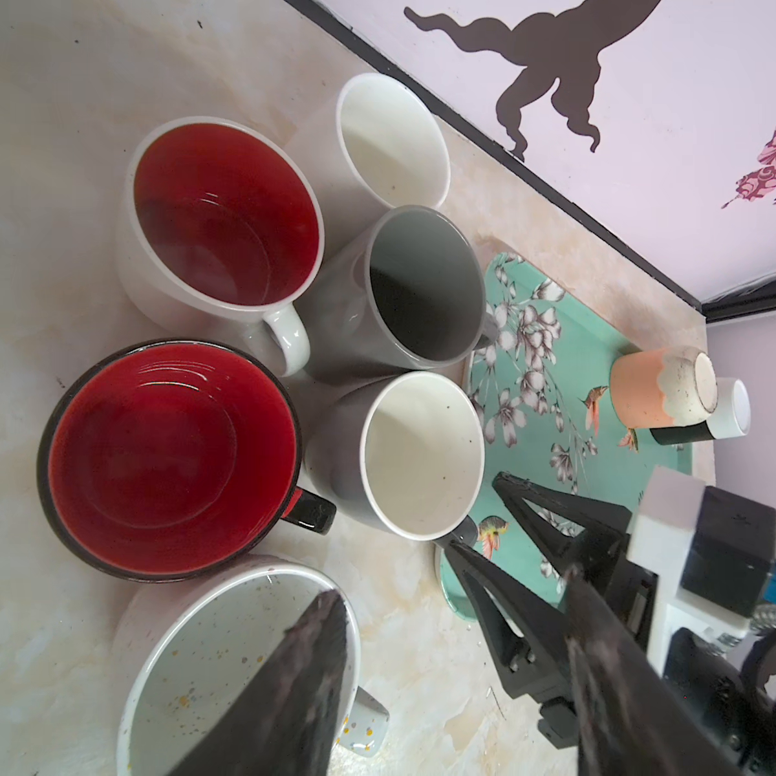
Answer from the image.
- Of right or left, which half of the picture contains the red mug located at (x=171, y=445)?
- Left
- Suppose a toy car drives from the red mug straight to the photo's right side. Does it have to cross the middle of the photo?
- Yes
